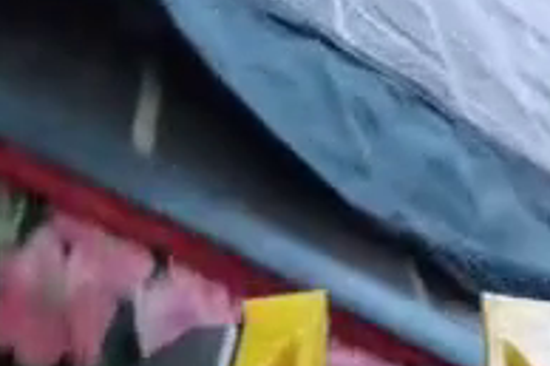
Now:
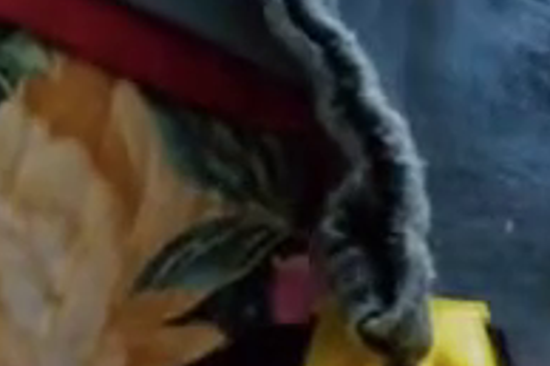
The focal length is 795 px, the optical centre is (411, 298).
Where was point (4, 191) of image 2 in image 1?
out of view
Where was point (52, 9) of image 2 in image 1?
out of view
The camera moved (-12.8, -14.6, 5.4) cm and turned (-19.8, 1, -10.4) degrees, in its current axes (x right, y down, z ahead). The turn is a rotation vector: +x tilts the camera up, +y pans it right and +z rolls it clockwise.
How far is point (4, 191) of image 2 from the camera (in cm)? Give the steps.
Same point in image 1: out of view, so can't triangulate
Depth by eye ≈ 17.3 cm
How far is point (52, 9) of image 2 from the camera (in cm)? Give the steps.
Same point in image 1: out of view, so can't triangulate
Depth by eye ≈ 17.7 cm
